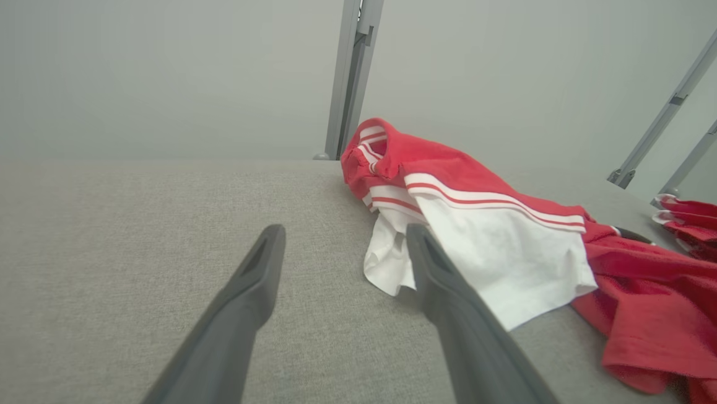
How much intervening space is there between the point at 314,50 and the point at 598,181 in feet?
1.860

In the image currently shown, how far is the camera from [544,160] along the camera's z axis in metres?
0.917

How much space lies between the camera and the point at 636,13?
70.0 centimetres

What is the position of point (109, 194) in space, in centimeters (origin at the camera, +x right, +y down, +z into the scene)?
(-22.0, -0.7, 25.9)

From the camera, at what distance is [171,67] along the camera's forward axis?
0.508 meters

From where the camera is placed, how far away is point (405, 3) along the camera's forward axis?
0.567 m

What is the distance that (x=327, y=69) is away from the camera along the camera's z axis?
0.590 m

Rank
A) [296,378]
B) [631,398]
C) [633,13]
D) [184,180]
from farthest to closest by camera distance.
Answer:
[633,13]
[184,180]
[631,398]
[296,378]

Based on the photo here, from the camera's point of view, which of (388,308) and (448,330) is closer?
(448,330)

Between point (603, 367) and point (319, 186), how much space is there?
10.72 inches

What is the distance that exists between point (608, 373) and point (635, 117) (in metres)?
1.045

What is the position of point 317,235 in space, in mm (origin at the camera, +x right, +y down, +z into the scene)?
(-35, 28, 257)

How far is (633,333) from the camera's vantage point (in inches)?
7.55

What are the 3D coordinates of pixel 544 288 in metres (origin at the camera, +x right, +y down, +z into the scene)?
(0.139, 0.065, 0.233)

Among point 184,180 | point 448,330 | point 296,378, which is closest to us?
point 448,330

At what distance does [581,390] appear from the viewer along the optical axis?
0.191 metres

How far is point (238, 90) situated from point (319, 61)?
16.3 cm

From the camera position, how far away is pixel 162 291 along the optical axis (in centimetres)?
18.8

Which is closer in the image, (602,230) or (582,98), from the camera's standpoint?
(602,230)

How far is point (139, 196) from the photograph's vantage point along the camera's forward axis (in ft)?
0.868

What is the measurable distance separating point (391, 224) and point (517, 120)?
72.0 centimetres

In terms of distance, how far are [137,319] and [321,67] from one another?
533 millimetres
